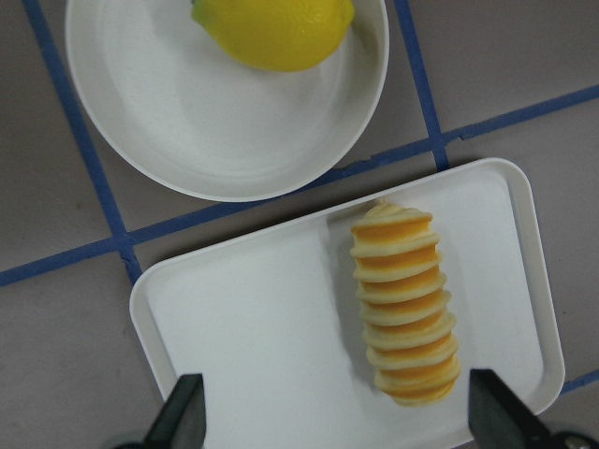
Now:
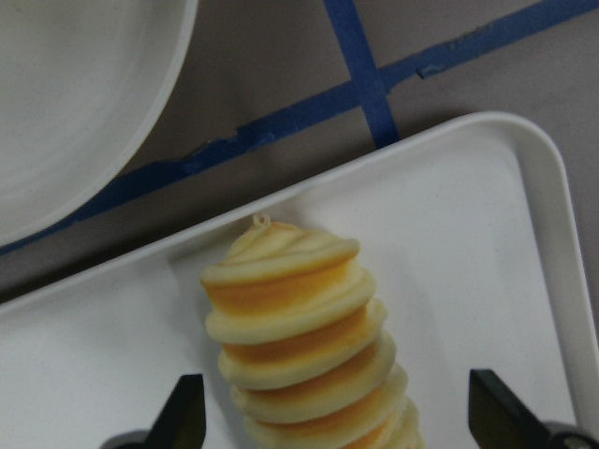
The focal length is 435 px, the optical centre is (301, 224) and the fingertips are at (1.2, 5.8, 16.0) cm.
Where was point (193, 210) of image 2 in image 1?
[343, 195]
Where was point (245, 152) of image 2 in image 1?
[373, 168]
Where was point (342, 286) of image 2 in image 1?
[426, 233]
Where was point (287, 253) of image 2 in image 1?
[402, 213]
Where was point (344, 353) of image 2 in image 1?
[426, 265]
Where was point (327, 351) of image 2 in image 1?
[418, 263]
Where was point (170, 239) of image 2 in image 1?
[334, 208]
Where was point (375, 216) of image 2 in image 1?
[435, 207]
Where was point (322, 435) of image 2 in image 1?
[412, 312]
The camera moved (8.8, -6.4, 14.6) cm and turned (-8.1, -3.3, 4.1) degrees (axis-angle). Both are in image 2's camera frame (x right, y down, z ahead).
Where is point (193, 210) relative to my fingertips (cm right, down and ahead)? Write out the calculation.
In image 1: (343, 195)
Lens distortion: small
Without the rotation = (343, 195) rotated by (8.1, 3.3, -4.1) degrees = (365, 128)
Shift in x = 365 − 193 = 172 px
Pixels from centre = 365 − 301 = 64 px
Depth = (focal length × move right − pixels from centre × move ahead) / shift = (435 × 8.8 − 64 × 14.6) / 172 = (3828 − 934.4) / 172 = 2893.6 / 172 = 16.8 cm
Right of the camera = (x − centre x) × depth / focal length = (193 − 301) × 16.8 / 435 = -4.2 cm
Down from the camera = (y − centre y) × depth / focal length = (210 − 224) × 16.8 / 435 = -0.5 cm
Offset = (right, down, depth) − fingertips = (-4.2, -0.5, 16.8) − (1.2, 5.8, 16.0) = (-5.4, -6.3, 0.8) cm
Would the fingertips close on that exact spot? no
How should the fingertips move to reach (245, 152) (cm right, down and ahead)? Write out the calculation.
In image 1: (373, 168)
Lens distortion: small
Without the rotation = (373, 168) rotated by (8.1, 3.3, -4.1) degrees = (395, 97)
Shift in x = 395 − 245 = 150 px
Pixels from centre = 395 − 301 = 94 px
Depth = (focal length × move right − pixels from centre × move ahead) / shift = (435 × 8.8 − 94 × 14.6) / 150 = (3828 − 1372.4) / 150 = 2455.6 / 150 = 16.4 cm
Right of the camera = (x − centre x) × depth / focal length = (245 − 301) × 16.4 / 435 = -2.1 cm
Down from the camera = (y − centre y) × depth / focal length = (152 − 224) × 16.4 / 435 = -2.7 cm
Offset = (right, down, depth) − fingertips = (-2.1, -2.7, 16.4) − (1.2, 5.8, 16.0) = (-3.3, -8.5, 0.4) cm
Would the fingertips close on that exact spot? no
